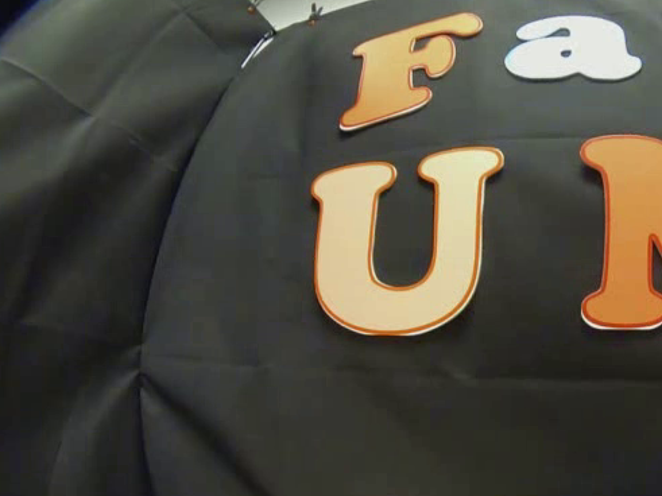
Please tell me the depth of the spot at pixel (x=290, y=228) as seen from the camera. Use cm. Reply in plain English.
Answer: Looks like 75.6 cm.
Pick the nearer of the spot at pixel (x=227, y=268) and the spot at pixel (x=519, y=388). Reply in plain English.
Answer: The closer one is the spot at pixel (x=519, y=388).
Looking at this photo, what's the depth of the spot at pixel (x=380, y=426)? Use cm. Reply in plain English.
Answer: That's 56.8 cm.
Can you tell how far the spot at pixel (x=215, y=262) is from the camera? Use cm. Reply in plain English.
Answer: I'd estimate 77.9 cm.
